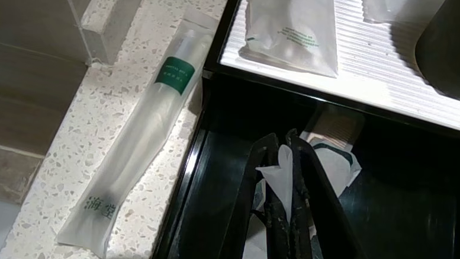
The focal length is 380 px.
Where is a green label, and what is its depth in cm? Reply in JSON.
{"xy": [176, 72], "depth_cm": 30.1}
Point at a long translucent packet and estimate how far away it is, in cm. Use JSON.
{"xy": [139, 143], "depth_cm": 27.2}
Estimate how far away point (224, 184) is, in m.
0.275
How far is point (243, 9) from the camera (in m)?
0.268
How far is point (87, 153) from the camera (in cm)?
28.3
